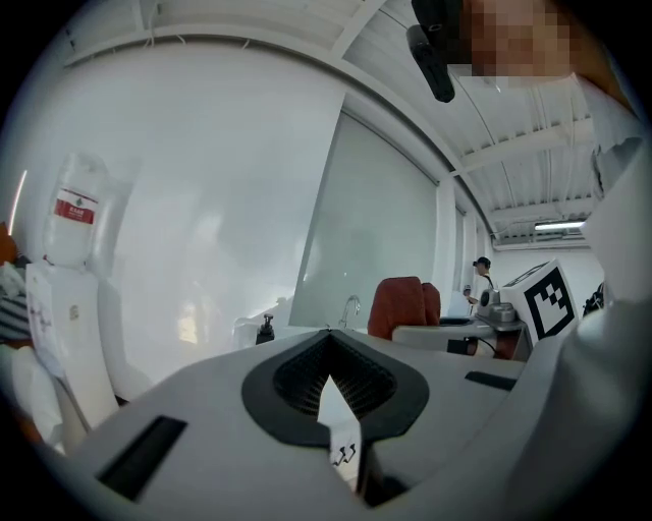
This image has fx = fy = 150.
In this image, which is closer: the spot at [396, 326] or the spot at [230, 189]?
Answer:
the spot at [396, 326]
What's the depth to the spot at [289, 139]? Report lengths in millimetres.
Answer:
around 739 millimetres
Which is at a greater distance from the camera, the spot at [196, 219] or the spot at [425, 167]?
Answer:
the spot at [425, 167]
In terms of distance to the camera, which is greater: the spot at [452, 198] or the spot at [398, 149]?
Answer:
the spot at [452, 198]
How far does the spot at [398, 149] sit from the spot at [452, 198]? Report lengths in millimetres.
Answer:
around 1032 millimetres
